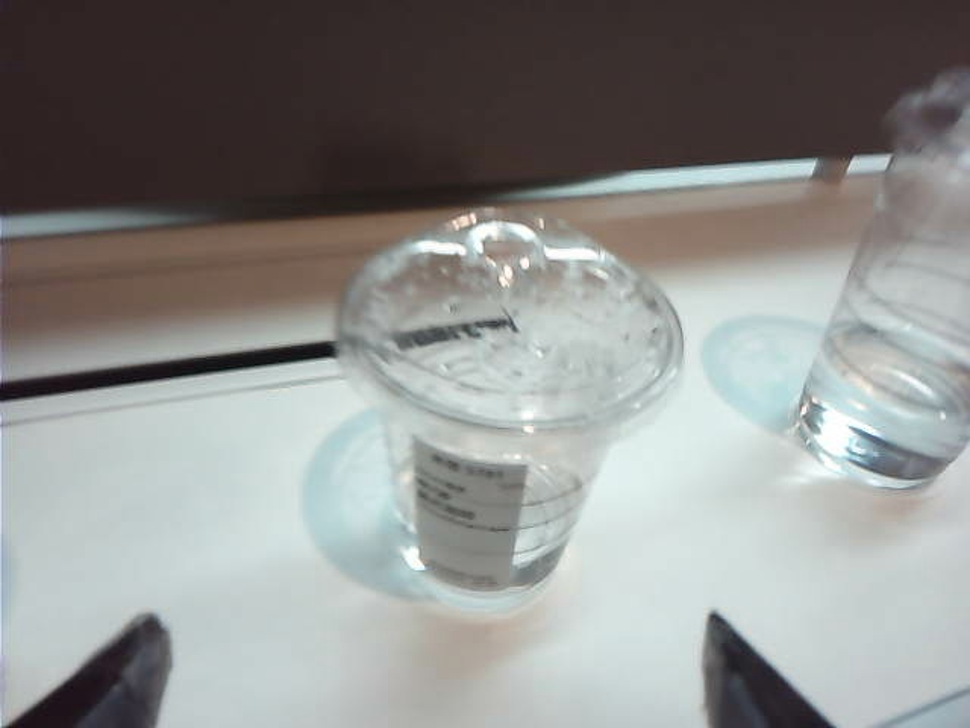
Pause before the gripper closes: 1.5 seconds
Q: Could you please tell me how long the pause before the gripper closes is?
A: The pause before the gripper closes is 1.5 seconds.
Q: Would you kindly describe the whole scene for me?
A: A clear plastic cup with a lid and a printed label stands on a white surface, with another clear container partly in view on the right. A dark panel runs across the back, and two dark gripper tips show at the bottom edge. The picture is slightly blurry.
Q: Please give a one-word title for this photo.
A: Cups
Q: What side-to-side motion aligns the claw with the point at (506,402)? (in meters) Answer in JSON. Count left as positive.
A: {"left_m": -0.011}
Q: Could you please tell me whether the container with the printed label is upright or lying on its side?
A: It is upright.
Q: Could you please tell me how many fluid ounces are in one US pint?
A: 16 US fluid ounces.
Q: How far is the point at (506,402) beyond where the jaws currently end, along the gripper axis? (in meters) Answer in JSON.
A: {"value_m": 0.086}
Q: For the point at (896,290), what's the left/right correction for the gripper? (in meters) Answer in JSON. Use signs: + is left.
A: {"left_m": -0.156}
